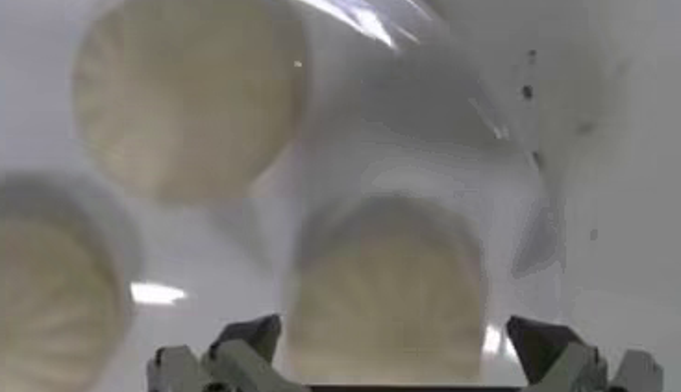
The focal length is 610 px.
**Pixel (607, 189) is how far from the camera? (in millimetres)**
The estimated depth of pixel (607, 189) from the camera is 267 mm.

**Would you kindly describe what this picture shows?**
A slightly blurry close view shows three pale, pleated buns on a shiny white or clear surface, with a dark gripper's fingers at the bottom edge.

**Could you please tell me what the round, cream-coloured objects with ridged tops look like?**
Pleated buns, like baozi

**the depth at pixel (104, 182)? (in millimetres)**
Pixel (104, 182) appears at a camera distance of 241 mm.

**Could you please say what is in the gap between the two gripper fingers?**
A pale, pleated bun is in the gap between the gripper fingers.

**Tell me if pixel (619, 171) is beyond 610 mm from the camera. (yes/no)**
No

